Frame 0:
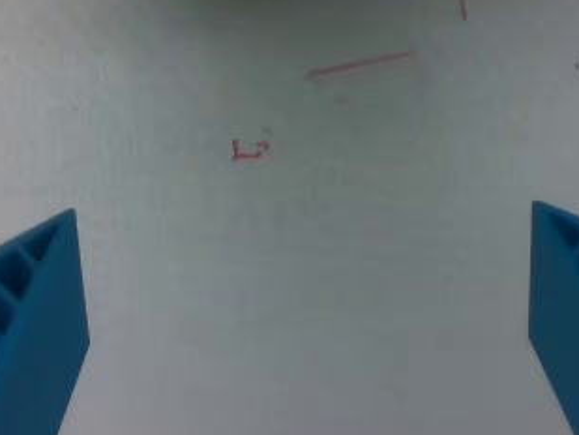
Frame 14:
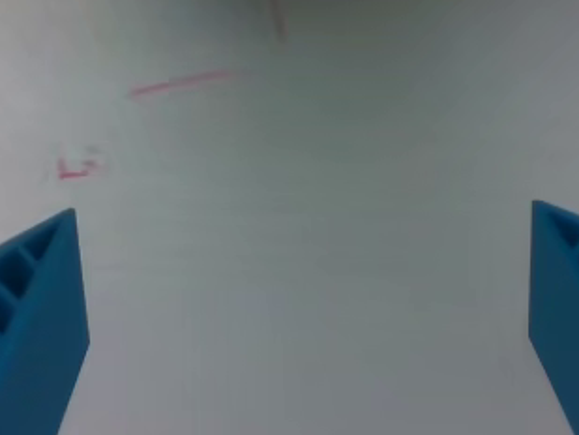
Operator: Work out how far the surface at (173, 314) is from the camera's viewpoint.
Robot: 39.7 cm
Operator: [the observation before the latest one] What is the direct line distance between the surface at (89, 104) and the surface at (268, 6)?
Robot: 6.6 cm
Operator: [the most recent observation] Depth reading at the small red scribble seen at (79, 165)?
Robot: 37.3 cm
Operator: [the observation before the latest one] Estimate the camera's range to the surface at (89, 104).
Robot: 36.5 cm
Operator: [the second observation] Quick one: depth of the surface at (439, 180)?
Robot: 37.7 cm
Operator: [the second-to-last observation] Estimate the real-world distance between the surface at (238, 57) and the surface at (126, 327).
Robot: 10.7 cm
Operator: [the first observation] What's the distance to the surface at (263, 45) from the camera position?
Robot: 35.7 cm
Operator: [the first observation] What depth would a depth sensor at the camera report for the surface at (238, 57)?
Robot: 35.9 cm
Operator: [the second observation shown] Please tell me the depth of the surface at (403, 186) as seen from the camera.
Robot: 37.8 cm
